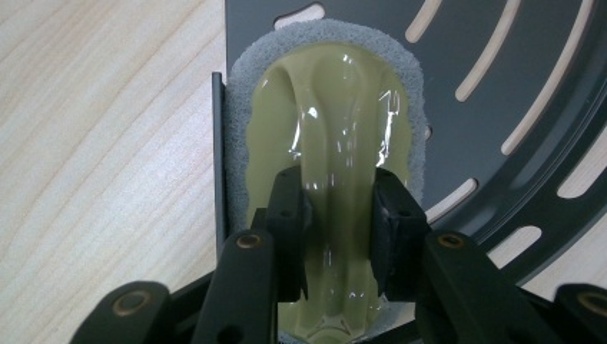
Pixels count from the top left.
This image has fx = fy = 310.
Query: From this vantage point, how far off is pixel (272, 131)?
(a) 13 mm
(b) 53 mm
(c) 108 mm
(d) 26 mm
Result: c
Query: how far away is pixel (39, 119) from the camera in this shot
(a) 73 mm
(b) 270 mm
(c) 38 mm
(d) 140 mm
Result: d
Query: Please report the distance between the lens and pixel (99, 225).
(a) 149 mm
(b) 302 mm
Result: a
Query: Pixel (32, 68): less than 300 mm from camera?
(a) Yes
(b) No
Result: a
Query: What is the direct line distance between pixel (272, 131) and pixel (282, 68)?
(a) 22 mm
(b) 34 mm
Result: a
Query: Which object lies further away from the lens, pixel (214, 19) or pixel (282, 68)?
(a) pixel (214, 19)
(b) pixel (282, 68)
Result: a
